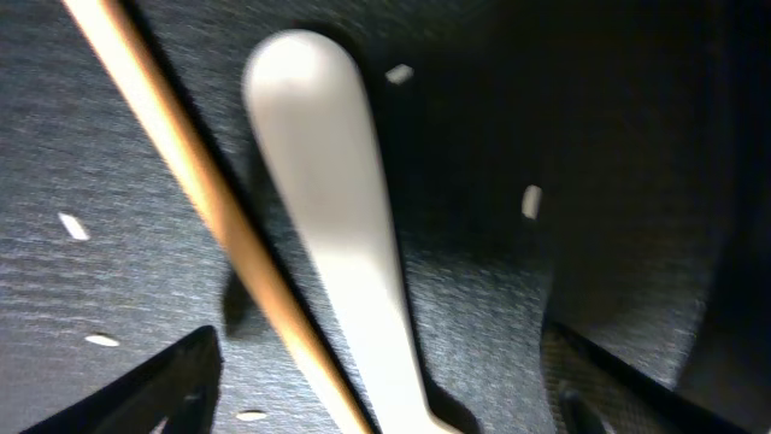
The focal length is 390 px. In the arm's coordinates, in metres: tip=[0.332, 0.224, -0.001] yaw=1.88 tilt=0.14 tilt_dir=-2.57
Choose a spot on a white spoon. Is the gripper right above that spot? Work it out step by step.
White spoon: pixel (304, 89)
Going straight down, the gripper lands at: (382, 343)
Offset right in the picture ≈ -0.016 m
Offset up in the picture ≈ 0.062 m
Picture right, in the arm's axes = (cos(yaw), sin(yaw)) = (cos(1.88), sin(1.88)) = (-0.304, 0.953)
Picture up, in the arm's axes = (-sin(yaw), cos(yaw)) = (-0.953, -0.304)
Move = offset right × picture right + offset up × picture up = -0.016 × (-0.304, 0.953) + 0.062 × (-0.953, -0.304) = (-0.054, -0.034) m
New position = tip + move = (0.332, 0.224) + (-0.054, -0.034) = (0.278, 0.190) m
Length of the move = √((-0.054)² + (-0.034)²) = 0.064 m
Lined up (within 0.02 m)? 0.064 ≥ 0.02, so no
